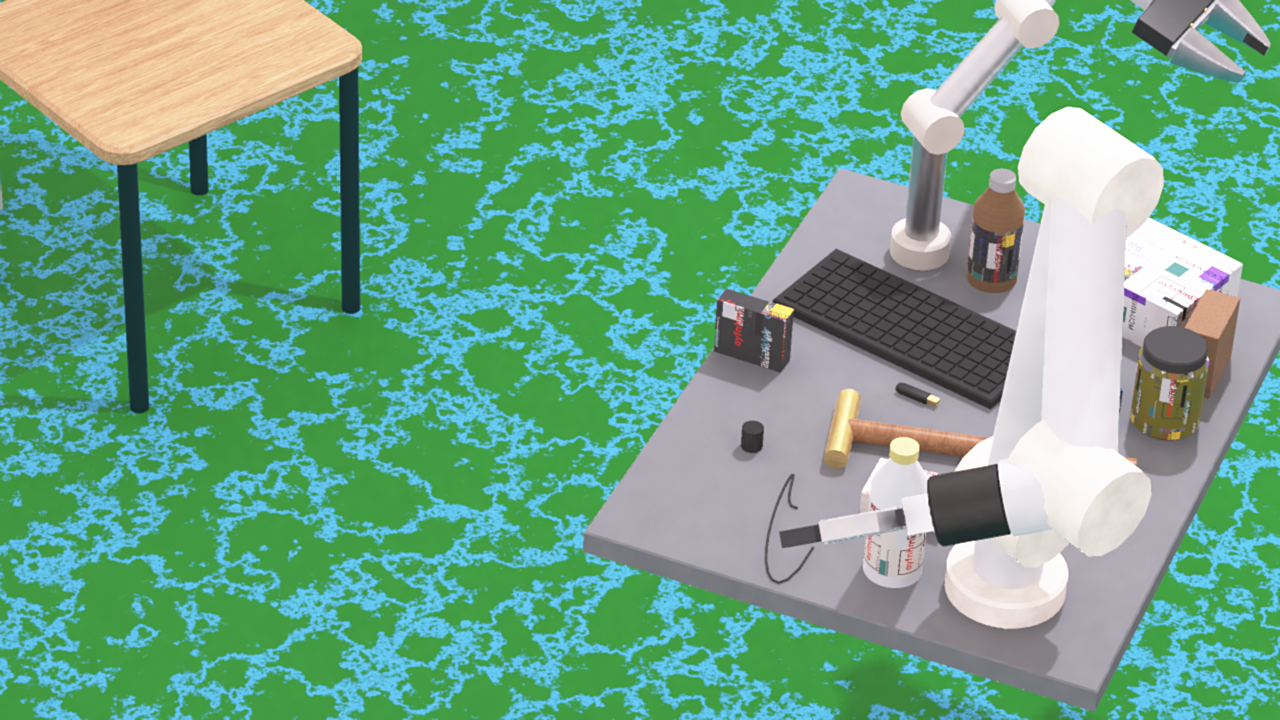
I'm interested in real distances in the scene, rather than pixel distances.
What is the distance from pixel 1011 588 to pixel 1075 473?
1.262 feet

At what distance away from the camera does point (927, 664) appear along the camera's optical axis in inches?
209.30

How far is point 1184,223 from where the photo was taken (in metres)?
6.136

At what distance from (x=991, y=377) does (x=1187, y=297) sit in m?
0.249

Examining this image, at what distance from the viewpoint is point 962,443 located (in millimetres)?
4392

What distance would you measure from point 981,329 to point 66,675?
4.601ft

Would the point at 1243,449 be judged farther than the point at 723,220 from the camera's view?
No

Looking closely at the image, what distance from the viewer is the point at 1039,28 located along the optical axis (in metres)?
4.529

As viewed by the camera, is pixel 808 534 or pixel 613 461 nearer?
pixel 808 534

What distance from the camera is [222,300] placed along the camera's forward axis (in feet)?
19.330

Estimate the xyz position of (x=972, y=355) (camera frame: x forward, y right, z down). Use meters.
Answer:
(4.528, 0.378, -0.005)

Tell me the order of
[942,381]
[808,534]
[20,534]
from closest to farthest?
[808,534] < [942,381] < [20,534]

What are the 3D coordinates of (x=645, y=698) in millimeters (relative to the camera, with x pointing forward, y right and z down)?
(5243, 7, 446)

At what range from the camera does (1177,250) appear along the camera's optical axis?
461.4 cm

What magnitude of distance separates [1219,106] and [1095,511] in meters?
2.685

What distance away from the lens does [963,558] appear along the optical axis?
422.0 cm

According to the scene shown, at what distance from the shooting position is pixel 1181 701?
17.313 ft
